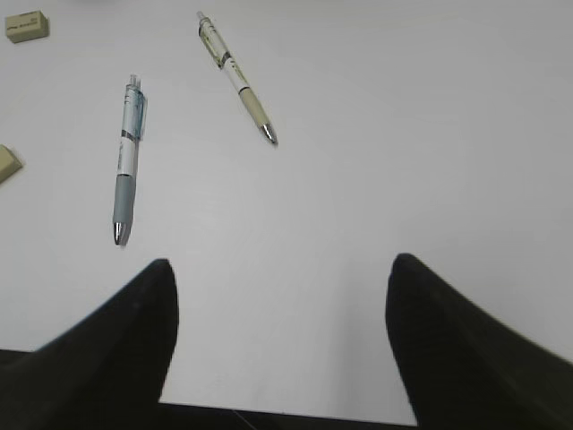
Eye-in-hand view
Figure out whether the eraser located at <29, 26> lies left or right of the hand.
left

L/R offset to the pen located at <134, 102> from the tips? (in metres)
0.118 metres left

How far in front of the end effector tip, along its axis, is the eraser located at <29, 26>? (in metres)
0.322 metres

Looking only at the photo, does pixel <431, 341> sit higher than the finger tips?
no

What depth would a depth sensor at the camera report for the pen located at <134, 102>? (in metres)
0.364 metres

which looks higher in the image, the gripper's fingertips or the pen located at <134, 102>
the pen located at <134, 102>

